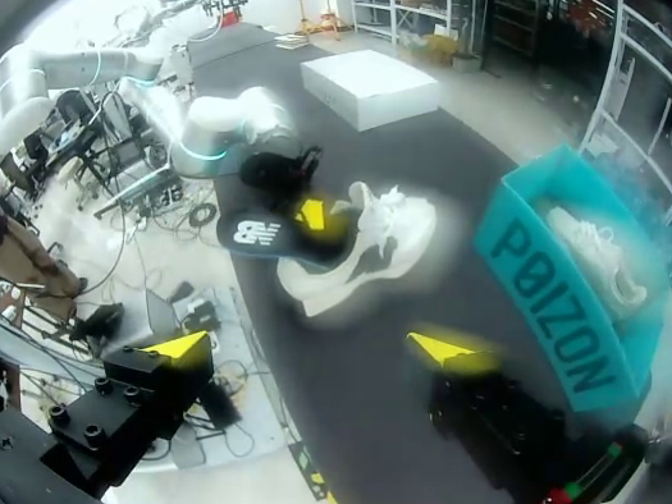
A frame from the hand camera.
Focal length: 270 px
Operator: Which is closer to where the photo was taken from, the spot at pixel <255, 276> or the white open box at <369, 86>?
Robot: The spot at pixel <255, 276> is closer to the camera.
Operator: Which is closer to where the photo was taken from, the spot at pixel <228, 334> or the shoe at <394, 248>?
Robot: The shoe at <394, 248> is closer to the camera.
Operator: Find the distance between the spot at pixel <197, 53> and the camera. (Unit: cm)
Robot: It's 160 centimetres away.
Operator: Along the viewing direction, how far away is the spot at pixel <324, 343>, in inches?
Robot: Somewhere near 15 inches.
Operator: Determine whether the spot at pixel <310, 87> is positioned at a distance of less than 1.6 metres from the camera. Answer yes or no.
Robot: Yes
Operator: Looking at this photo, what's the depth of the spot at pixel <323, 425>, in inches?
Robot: 13 inches.
